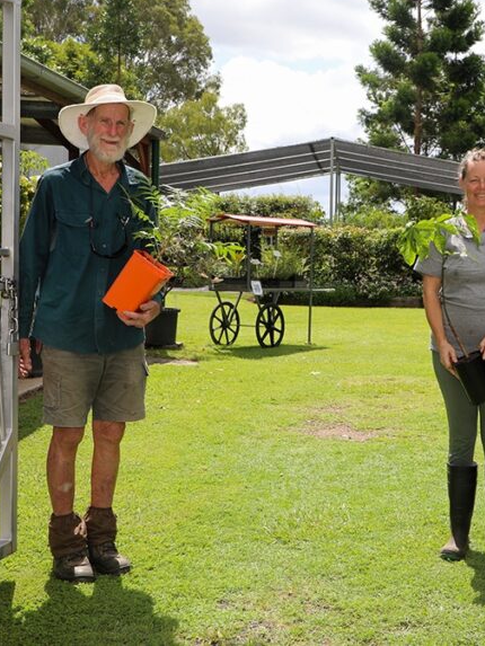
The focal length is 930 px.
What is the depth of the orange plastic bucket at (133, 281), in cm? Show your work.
Opposite edges: (156, 259), (117, 311)
Actual size ~ 22.9 cm
Size in pixels = sqrt((156 - 117)**2 + (311 - 259)**2) = 65 px
Depth = focal length * actual size / size in pixels = 930 * 22.9 / 65 = 327.6 cm
